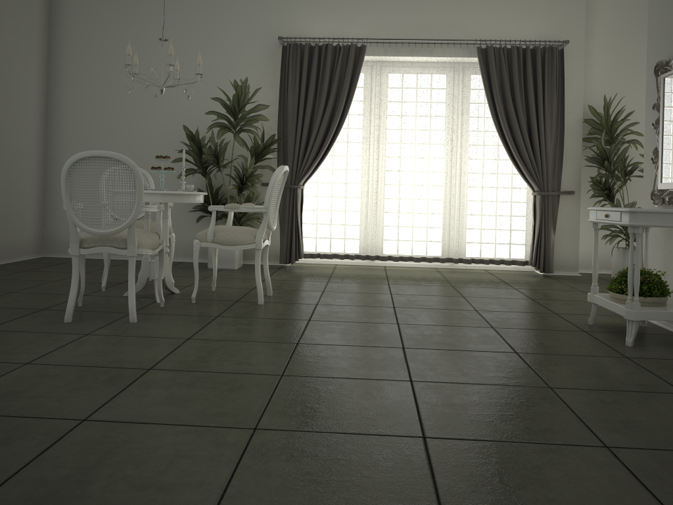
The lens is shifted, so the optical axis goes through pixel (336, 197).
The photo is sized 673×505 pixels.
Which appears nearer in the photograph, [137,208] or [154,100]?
[137,208]

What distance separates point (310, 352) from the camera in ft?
10.0

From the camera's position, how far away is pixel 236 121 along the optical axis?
620 centimetres

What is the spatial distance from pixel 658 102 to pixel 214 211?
128 inches

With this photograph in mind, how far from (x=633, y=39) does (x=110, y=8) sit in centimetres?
632

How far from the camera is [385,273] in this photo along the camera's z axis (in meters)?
6.42

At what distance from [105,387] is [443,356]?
1652 mm

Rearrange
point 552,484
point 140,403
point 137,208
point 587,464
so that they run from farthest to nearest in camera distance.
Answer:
1. point 137,208
2. point 140,403
3. point 587,464
4. point 552,484

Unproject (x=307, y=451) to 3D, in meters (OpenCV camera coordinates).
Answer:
(-0.09, 0.81, 1.86)

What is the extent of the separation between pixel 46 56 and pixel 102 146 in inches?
50.9

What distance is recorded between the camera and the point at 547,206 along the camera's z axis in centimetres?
646

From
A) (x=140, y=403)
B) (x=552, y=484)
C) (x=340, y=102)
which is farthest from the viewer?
(x=340, y=102)

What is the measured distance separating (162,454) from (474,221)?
5440 millimetres

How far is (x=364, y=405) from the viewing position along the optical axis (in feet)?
7.51

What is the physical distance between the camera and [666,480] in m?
1.73

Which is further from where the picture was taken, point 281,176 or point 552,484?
point 281,176

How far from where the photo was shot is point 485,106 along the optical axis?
6714 millimetres

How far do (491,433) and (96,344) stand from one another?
209 centimetres

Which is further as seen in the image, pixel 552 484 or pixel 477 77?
pixel 477 77

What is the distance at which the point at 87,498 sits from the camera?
5.05ft

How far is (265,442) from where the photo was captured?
192 centimetres

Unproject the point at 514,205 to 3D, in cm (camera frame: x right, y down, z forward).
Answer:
(205, 9, 666)

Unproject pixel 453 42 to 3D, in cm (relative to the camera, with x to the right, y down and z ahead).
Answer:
(137, -182, 680)
